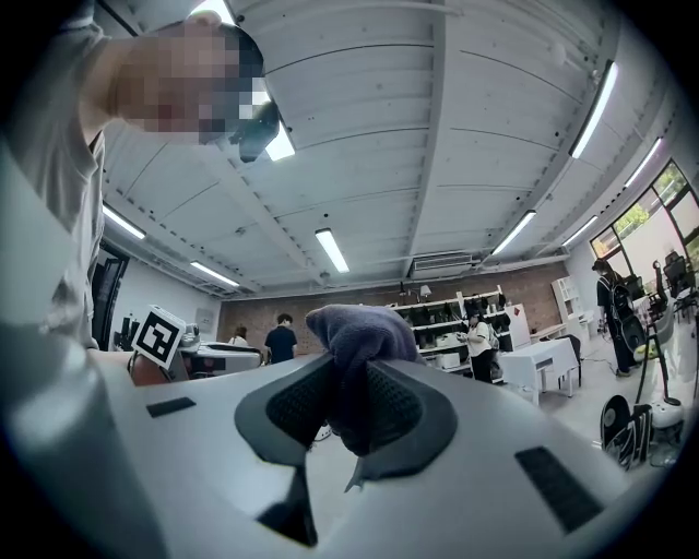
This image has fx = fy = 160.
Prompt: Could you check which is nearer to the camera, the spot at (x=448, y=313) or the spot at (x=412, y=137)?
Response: The spot at (x=412, y=137), I think.

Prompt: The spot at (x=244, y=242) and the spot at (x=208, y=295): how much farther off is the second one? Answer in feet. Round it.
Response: Roughly 5 feet.

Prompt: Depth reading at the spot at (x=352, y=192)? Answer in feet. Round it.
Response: I'd say 6 feet.

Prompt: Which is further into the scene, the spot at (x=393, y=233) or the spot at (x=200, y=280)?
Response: The spot at (x=200, y=280) is further away.

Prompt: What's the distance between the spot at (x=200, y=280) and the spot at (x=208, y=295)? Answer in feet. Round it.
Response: Straight line: 2 feet.

